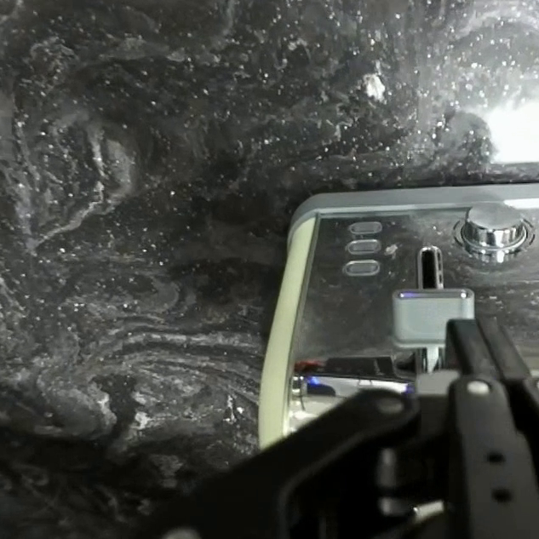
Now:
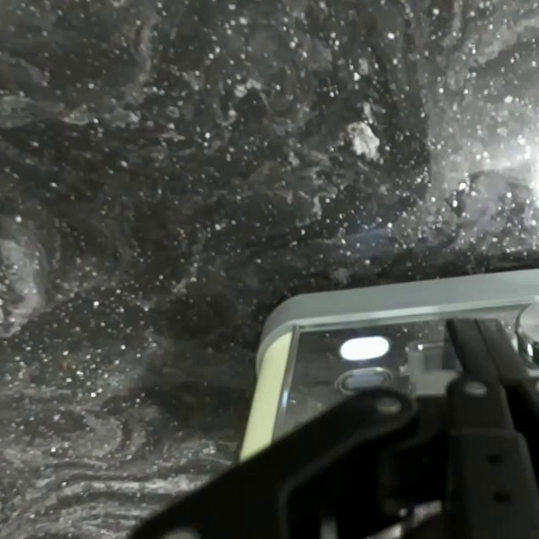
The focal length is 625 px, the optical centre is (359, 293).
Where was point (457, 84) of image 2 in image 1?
[440, 52]
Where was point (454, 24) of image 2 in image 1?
[440, 11]
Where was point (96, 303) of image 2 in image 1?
[172, 193]
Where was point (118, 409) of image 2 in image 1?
[178, 275]
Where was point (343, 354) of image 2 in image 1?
[350, 233]
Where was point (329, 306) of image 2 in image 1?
[342, 202]
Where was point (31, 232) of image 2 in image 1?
[132, 136]
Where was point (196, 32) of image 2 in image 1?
[266, 4]
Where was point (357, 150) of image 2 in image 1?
[368, 93]
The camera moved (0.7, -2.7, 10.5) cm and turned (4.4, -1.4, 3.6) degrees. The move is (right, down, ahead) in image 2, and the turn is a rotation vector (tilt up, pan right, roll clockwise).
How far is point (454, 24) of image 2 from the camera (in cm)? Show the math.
Same point in image 1: (440, 11)
Lens distortion: small
Corrected for the turn = (440, 11) rotated by (-4.4, 1.4, -3.6) degrees = (437, 61)
Parallax in y = 61 − 24 = 37 px
Pixels from centre = 61 − 293 = -232 px
Depth = (focal length × move down − pixels from centre × move ahead) ÷ parallax = (625 × (-2.7) − (-232) × 10.5) ÷ 37 = (-1687.5 − (-2436)) ÷ 37 = 748.5 ÷ 37 = 20.2 cm
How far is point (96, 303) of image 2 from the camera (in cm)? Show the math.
Same point in image 1: (172, 193)
Lens distortion: small
Corrected for the turn = (172, 193) rotated by (-4.4, 1.4, -3.6) degrees = (186, 253)
Parallax in x = 186 − 96 = 90 px
Pixels from centre = 186 − 359 = -173 px
Depth = (focal length × move right − pixels from centre × move ahead) ÷ parallax = (625 × 0.7 − (-173) × 10.5) ÷ 90 = (437.5 − (-1816.5)) ÷ 90 = 2254 ÷ 90 = 25.0 cm
